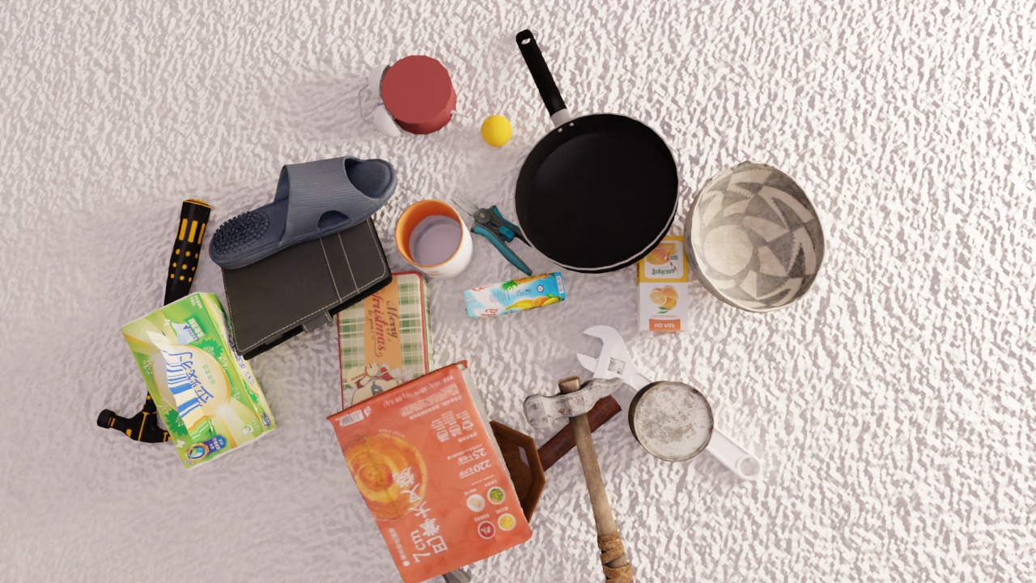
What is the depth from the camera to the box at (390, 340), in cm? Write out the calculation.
Edges: (418, 273), (343, 407)
True size across the line of sight ≈ 19.2 cm
Apparent size = √((418 − 343)² + (407 − 273)²) = 154 px
Focal length ≈ 740 px
Distance = focal length × true size ÷ apparent size = 740 × 19.2 ÷ 154 = 92.3 cm
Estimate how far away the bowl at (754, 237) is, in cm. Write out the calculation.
Edges: (754, 163), (754, 312)
True size across the line of sight ≈ 17.9 cm
Apparent size = 312 − 163 = 149 px
Distance = focal length × true size ÷ apparent size = 740 × 17.9 ÷ 149 = 88.9 cm
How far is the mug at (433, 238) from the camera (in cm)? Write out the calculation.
Edges: (433, 199), (433, 277)
True size across the line of sight ≈ 9.6 cm
Apparent size = 277 − 199 = 78 px
Distance = focal length × true size ÷ apparent size = 740 × 9.6 ÷ 78 = 91.1 cm
